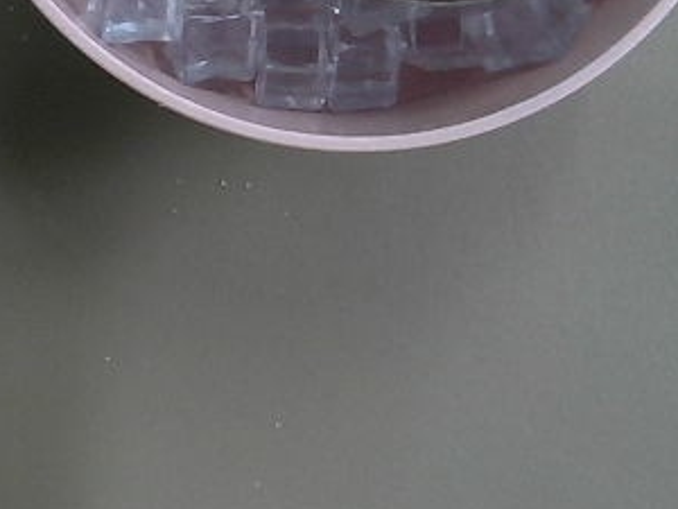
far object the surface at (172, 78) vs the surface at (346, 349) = surface at (346, 349)
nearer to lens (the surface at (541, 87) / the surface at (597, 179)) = surface at (541, 87)
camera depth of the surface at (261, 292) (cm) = 34.5
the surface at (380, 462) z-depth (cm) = 35.1
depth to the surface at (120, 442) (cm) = 33.9
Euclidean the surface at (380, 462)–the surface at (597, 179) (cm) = 11.8
